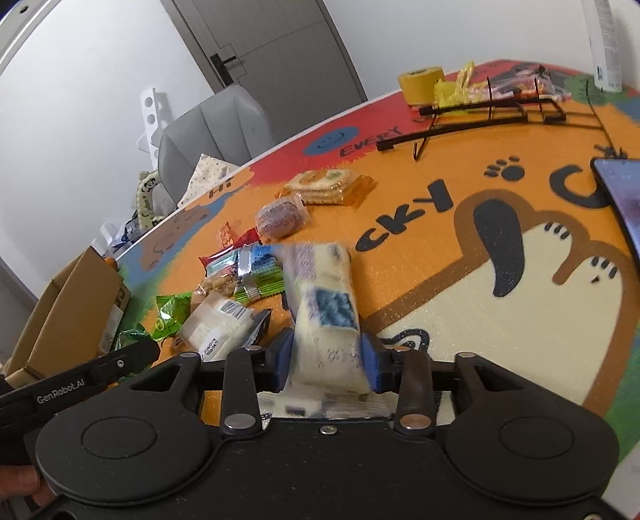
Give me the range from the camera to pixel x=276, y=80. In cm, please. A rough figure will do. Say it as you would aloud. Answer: One hundred sixty centimetres
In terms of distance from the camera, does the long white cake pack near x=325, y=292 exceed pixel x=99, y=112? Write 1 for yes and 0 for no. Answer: 0
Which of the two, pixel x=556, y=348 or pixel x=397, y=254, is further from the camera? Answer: Pixel x=397, y=254
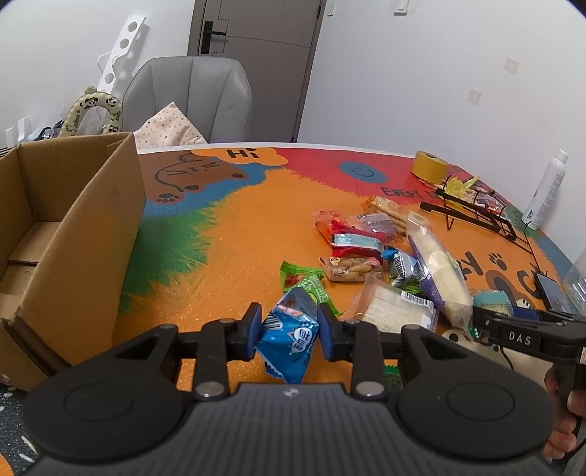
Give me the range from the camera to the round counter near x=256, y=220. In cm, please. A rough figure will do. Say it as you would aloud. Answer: Thirty centimetres
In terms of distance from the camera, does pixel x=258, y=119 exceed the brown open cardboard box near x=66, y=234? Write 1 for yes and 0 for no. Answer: 1
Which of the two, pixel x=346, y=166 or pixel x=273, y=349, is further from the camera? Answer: Pixel x=346, y=166
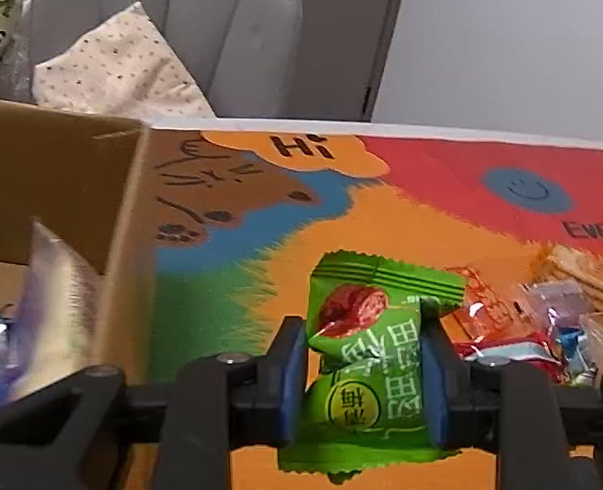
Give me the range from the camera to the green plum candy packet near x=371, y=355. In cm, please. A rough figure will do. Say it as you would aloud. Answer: Fourteen centimetres
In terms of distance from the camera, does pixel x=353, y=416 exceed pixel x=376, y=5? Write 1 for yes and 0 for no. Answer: 0
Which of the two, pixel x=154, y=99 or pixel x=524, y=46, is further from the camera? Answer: Pixel x=524, y=46
